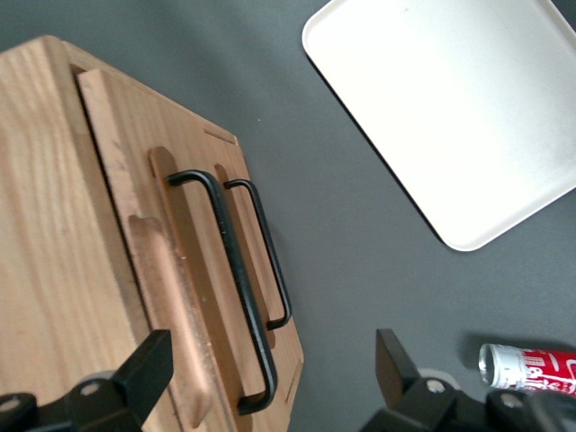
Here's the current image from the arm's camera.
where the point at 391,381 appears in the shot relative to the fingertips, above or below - Below.
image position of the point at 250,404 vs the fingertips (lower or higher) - Lower.
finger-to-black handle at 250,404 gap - 10.6 centimeters.
